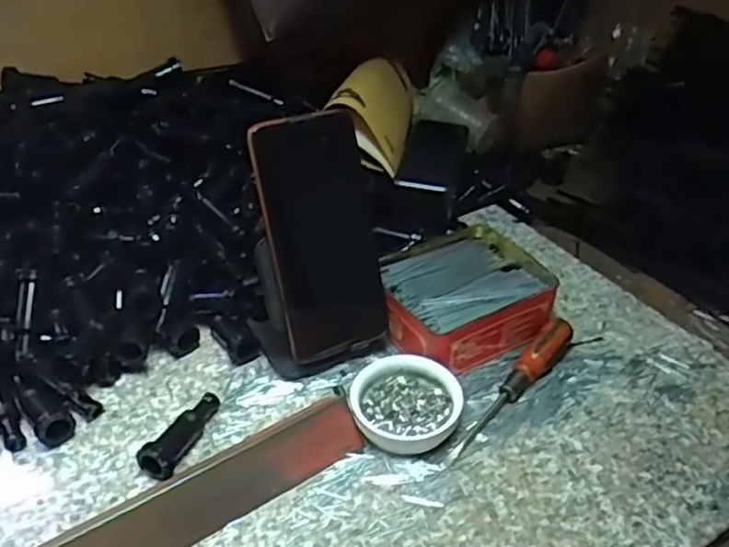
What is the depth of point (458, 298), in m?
0.51
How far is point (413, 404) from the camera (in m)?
0.45
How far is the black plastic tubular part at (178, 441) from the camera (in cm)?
44.4
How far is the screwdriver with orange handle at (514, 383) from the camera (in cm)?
47.3
